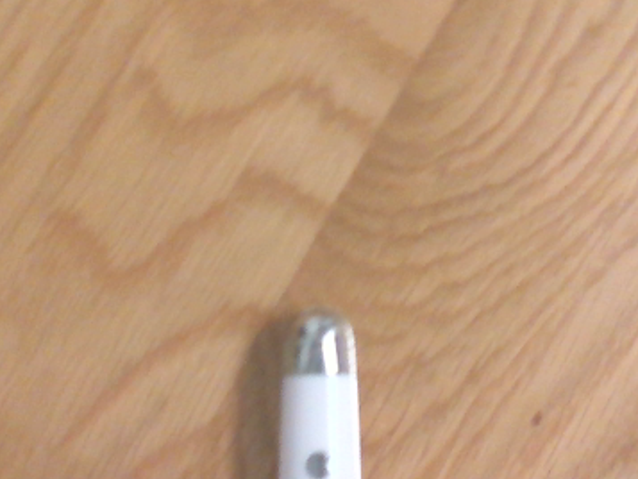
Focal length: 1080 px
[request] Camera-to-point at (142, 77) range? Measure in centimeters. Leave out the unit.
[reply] 22
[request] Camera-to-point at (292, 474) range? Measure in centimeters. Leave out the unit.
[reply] 20
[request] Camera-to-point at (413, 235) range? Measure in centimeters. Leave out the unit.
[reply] 22
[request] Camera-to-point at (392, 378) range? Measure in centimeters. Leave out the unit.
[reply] 21
